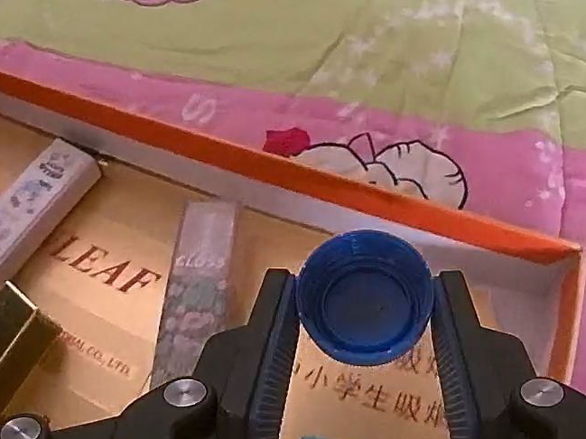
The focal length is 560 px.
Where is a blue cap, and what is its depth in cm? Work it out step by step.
Location: (367, 287)
Opposite edges: (365, 230), (365, 365)
Span in the image = 365 - 230 = 135 px
Real span ≈ 3.0 cm
Distance = focal length · real span / span in the image = 560 · 3.0 / 135 = 12.4 cm
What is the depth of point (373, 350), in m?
0.113
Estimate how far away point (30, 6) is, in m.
0.282
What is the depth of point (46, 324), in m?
0.145
